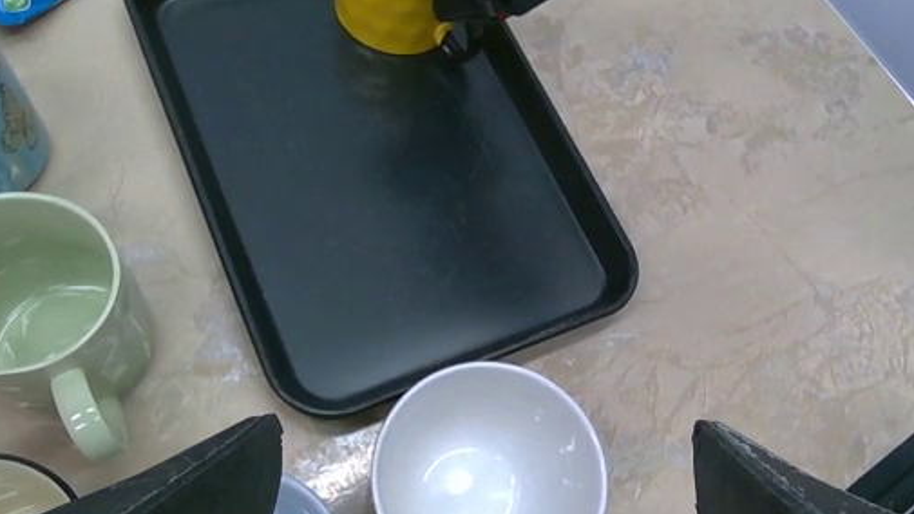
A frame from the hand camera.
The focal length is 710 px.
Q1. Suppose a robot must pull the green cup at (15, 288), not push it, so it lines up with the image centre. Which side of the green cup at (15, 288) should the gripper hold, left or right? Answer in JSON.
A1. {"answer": "right"}

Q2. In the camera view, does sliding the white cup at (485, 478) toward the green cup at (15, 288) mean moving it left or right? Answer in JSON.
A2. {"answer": "left"}

